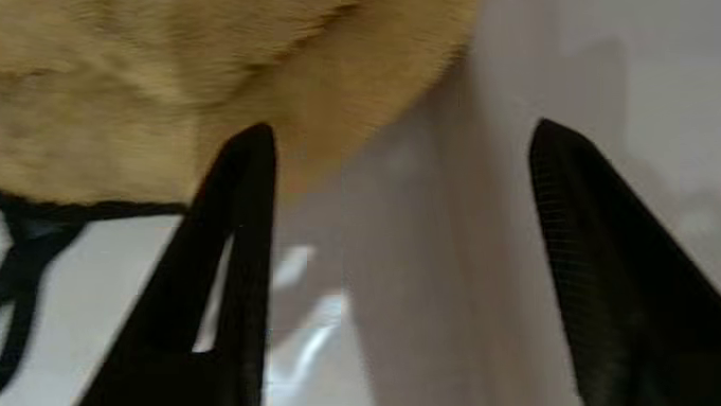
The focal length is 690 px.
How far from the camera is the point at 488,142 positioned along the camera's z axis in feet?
0.773

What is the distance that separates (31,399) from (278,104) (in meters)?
0.135

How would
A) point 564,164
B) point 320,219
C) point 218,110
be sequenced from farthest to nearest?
point 320,219 > point 218,110 > point 564,164

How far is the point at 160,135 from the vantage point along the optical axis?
6.76 inches

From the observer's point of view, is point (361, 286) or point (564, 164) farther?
point (361, 286)

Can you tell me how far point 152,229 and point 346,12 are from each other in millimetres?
103

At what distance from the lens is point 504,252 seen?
232 mm

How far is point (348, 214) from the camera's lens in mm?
226

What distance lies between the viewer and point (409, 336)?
226mm

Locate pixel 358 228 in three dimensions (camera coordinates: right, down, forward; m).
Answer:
(-0.001, 0.008, 0.226)

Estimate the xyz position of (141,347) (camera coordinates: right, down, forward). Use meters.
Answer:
(-0.028, 0.018, 0.088)

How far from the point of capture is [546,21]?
0.805 feet

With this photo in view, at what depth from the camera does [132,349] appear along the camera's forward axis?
87mm

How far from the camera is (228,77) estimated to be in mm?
157

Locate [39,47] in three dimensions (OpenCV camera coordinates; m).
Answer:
(-0.083, -0.040, 0.172)

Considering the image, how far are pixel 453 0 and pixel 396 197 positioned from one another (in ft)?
0.314

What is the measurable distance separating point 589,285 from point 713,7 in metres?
0.207

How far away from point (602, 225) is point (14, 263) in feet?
0.589

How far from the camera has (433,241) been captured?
0.228 meters

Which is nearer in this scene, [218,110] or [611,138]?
[218,110]

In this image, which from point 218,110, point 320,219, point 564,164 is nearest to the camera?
point 564,164

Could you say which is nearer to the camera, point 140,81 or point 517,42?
point 140,81
